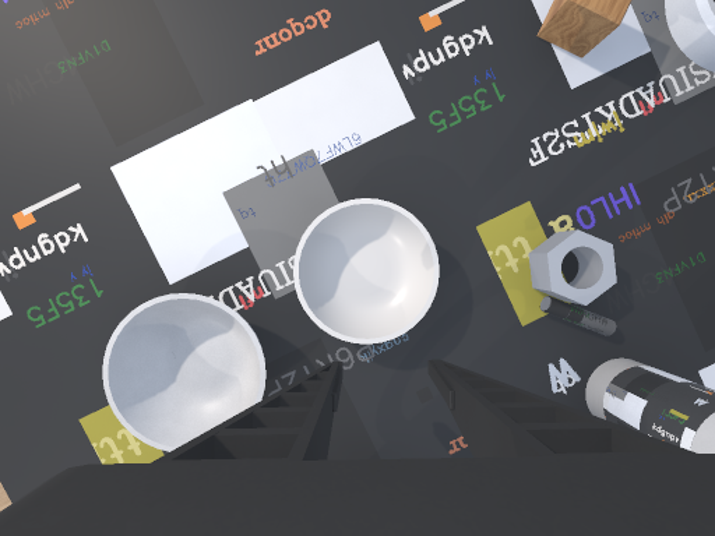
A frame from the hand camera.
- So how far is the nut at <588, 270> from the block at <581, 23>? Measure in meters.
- 0.141 m
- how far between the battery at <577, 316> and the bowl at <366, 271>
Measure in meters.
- 0.132 m
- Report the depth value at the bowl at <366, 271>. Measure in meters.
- 0.204 m
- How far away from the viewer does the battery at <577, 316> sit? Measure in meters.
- 0.200 m
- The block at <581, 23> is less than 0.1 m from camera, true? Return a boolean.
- false
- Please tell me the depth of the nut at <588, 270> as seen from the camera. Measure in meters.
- 0.200 m
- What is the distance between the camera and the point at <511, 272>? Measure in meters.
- 0.209 m
